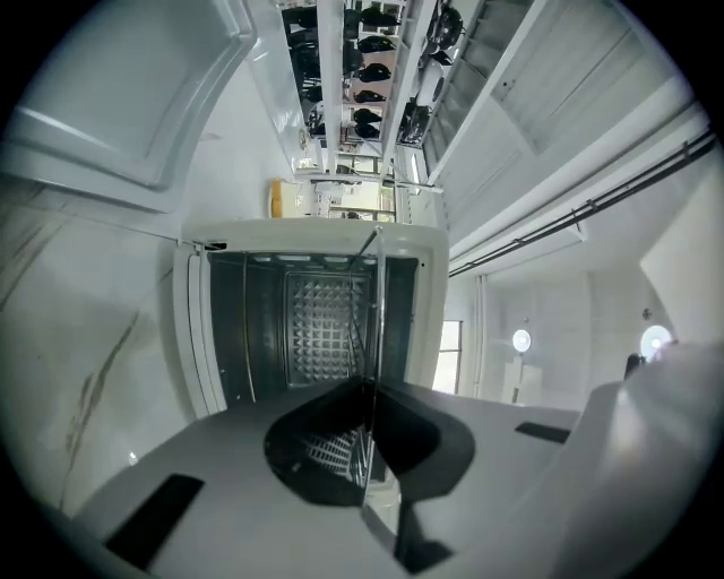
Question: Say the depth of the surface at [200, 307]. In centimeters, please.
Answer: 14.1 cm.

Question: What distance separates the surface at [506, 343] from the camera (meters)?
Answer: 3.853 m.

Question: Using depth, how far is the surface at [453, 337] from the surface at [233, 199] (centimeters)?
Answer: 556.5 cm.

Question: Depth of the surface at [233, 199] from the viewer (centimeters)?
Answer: 21.0 cm.

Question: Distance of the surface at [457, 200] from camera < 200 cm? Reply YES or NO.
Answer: NO.

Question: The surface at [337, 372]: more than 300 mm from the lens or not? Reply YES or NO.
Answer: YES.

